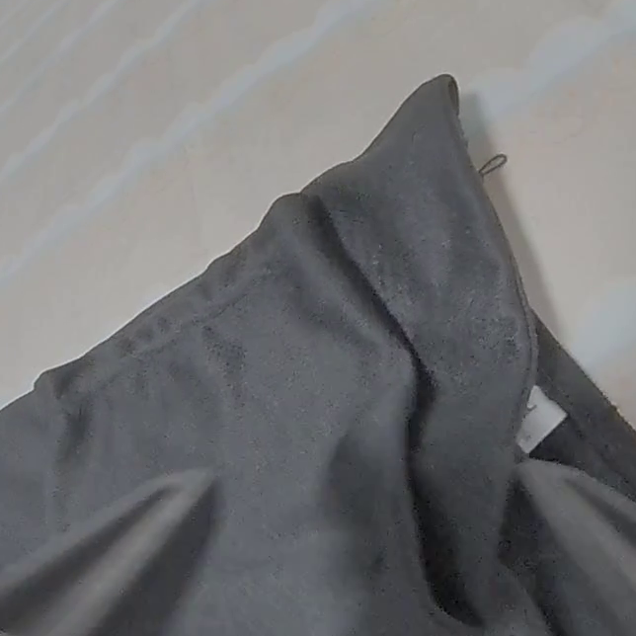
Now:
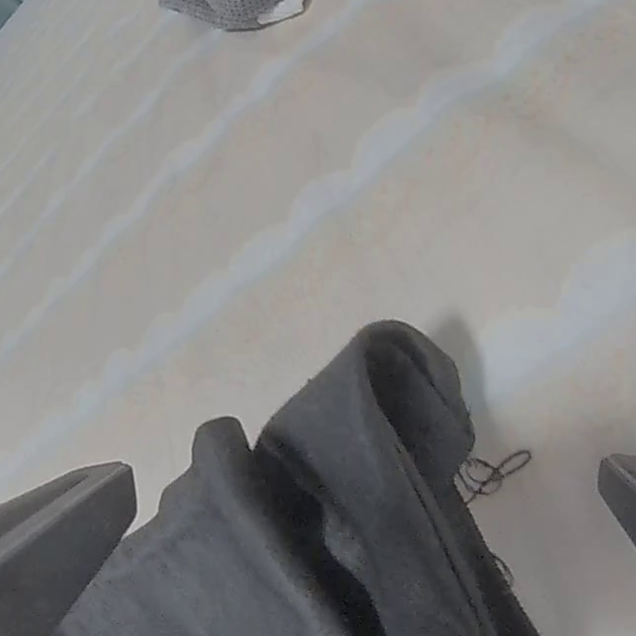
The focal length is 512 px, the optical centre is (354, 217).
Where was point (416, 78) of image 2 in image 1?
out of view
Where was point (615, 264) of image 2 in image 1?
[569, 38]
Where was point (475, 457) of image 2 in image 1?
[474, 158]
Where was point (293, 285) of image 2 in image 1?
[317, 66]
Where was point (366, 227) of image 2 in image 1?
[381, 23]
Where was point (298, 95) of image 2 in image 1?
out of view
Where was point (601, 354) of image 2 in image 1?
[558, 91]
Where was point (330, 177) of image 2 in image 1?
out of view
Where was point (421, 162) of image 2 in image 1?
out of view
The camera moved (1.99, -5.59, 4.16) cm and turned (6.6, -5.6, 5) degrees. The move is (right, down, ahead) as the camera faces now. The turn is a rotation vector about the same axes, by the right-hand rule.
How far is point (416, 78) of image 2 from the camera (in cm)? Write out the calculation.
Same point in image 1: out of view, so can't triangulate
Depth by eye ≈ 16.5 cm
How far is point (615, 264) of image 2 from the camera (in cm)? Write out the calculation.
Same point in image 1: (569, 38)
Lens distortion: too large to triangulate
Depth by eye ≈ 10.7 cm
